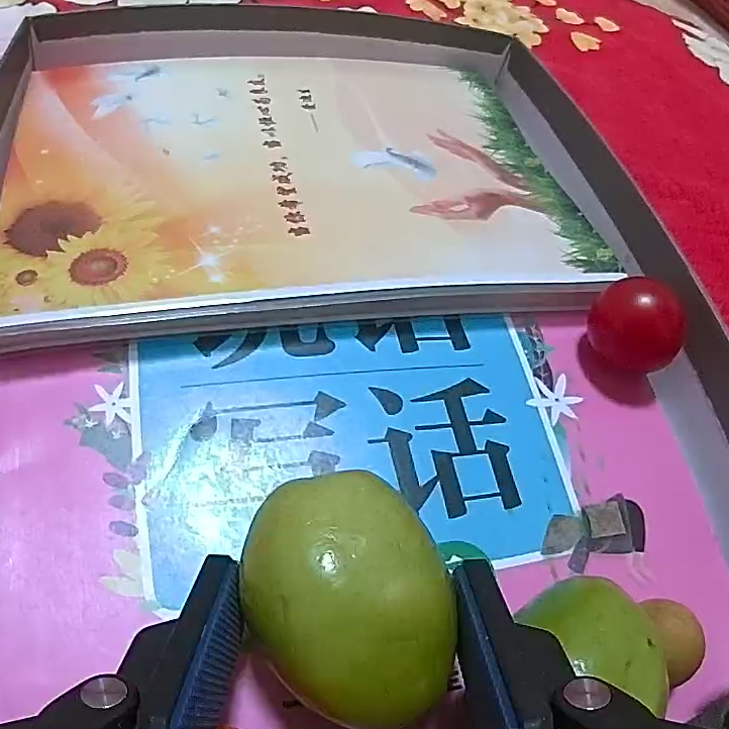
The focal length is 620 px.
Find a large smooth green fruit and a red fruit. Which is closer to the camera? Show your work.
Large smooth green fruit: pixel (345, 586), depth: about 10.5 cm
Red fruit: pixel (637, 321), depth: about 17.5 cm
Depths: 10.5 < 17.5
Answer: large smooth green fruit
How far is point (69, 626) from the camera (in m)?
0.12
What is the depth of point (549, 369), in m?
0.19
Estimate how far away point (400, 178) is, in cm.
20.7
